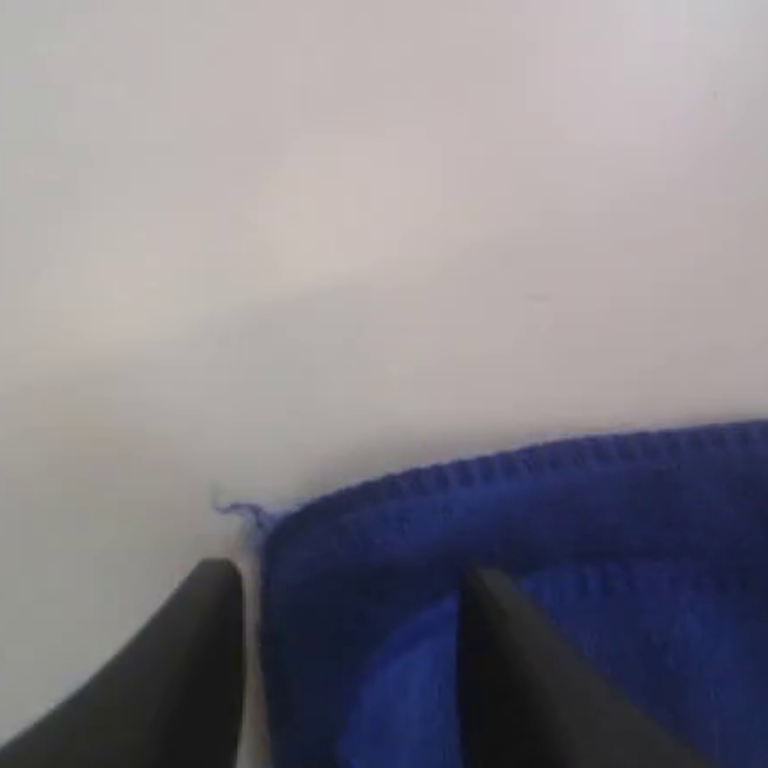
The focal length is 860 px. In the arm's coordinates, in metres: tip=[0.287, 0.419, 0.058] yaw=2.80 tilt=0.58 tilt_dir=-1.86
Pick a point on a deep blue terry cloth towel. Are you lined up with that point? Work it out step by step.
Deep blue terry cloth towel: pixel (719, 563)
Going straight down, the gripper lands at: (339, 606)
Offset right in the image ≈ 0.070 m
Offset up in the image ≈ 0.009 m
Image right, in the arm's axes = (cos(yaw), sin(yaw)) = (cos(2.80), sin(2.80)) = (-0.942, 0.335)
Image up, in the arm's axes = (-sin(yaw), cos(yaw)) = (-0.335, -0.942)
Move = offset right × image right + offset up × image up = 0.070 × (-0.942, 0.335) + 0.009 × (-0.335, -0.942) = (-0.069, 0.015) m
New position = tip + move = (0.287, 0.419) + (-0.069, 0.015) = (0.218, 0.434) m
Distance to move = √((-0.069)² + 0.015²) = 0.071 m
Lined up (within 0.02 m)? 0.071 ≥ 0.02, so no
